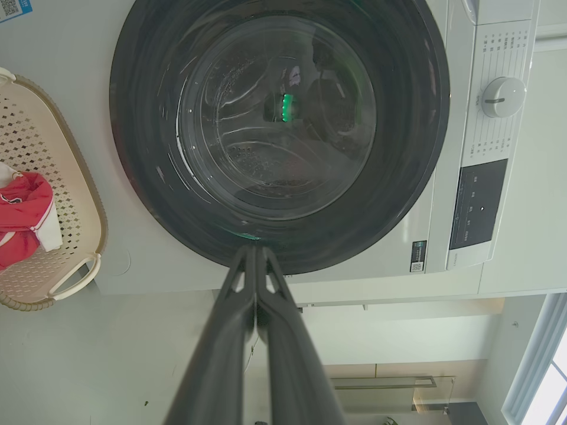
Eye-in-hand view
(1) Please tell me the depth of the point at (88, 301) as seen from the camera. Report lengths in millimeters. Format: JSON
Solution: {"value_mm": 593}
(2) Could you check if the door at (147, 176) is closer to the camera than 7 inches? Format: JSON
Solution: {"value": false}
